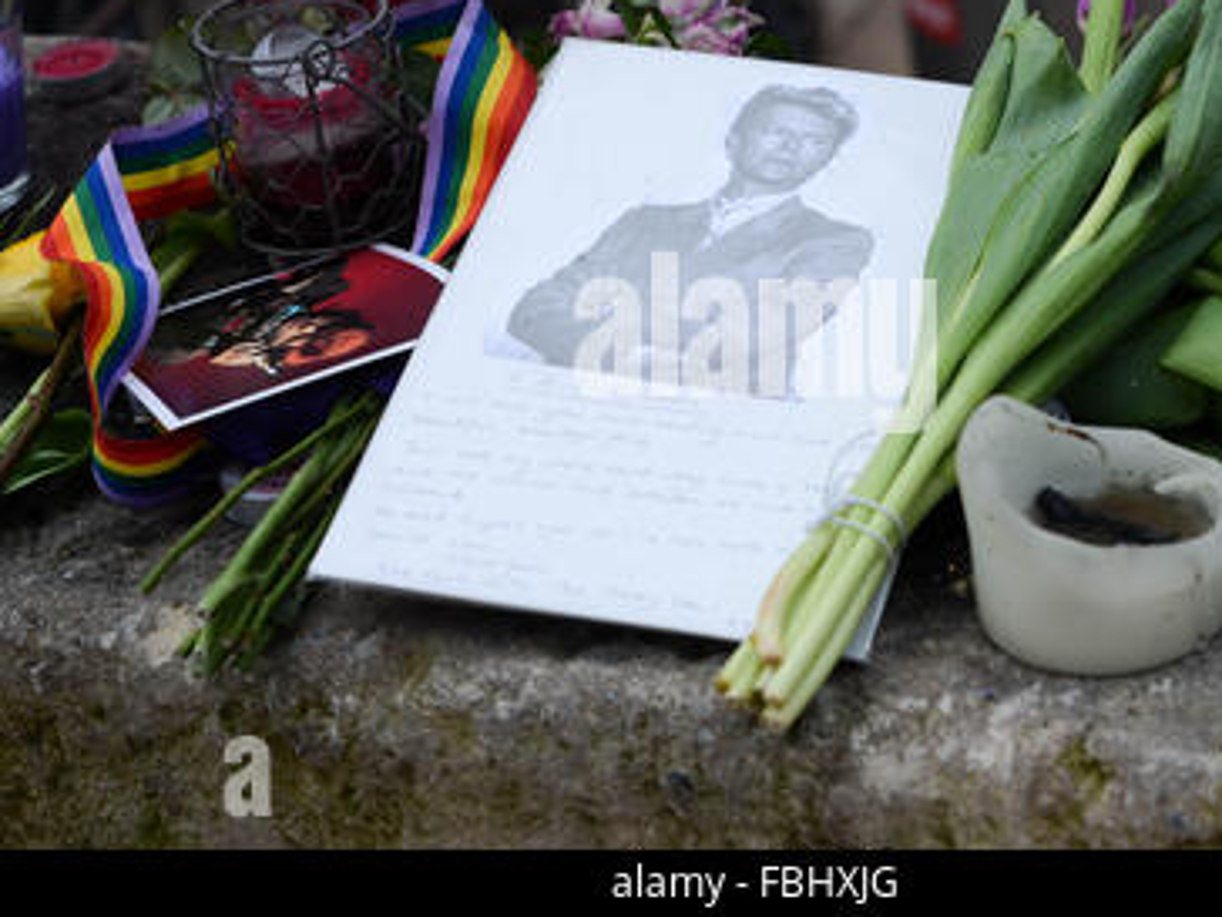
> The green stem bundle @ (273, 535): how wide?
Probably around 4.2 cm.
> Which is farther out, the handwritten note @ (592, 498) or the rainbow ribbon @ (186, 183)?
It's the rainbow ribbon.
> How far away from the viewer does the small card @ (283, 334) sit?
Roughly 115.6 cm from the viewpoint.
